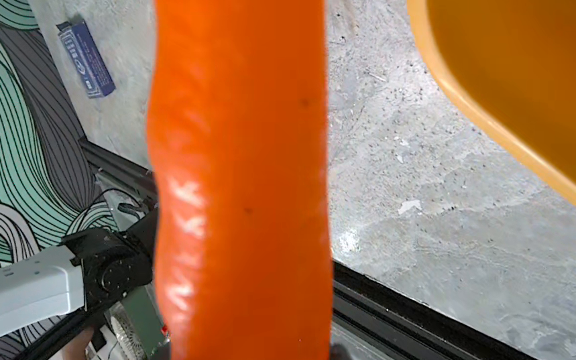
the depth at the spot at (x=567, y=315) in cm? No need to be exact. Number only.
28
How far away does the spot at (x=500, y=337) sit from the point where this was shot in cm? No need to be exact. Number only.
32
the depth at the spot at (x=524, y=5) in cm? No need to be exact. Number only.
17
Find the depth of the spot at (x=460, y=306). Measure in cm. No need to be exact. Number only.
33
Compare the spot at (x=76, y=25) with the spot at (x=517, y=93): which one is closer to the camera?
spot at (x=517, y=93)
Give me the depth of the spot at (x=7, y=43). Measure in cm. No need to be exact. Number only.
67
